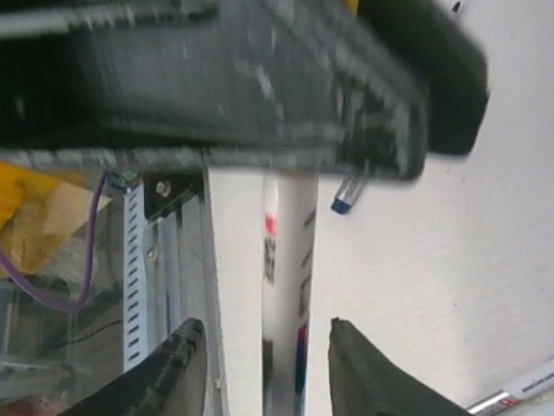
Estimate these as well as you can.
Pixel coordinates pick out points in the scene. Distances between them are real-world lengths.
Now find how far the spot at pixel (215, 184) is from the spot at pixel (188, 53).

Approx. 36.1 centimeters.

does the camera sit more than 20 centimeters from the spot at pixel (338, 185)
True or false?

True.

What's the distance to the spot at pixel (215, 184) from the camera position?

Approx. 44.6 centimeters.

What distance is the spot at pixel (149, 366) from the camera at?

Approx. 10.5 centimeters.

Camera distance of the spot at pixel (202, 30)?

Approx. 8.3 centimeters.

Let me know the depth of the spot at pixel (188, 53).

Approx. 8.7 centimeters.

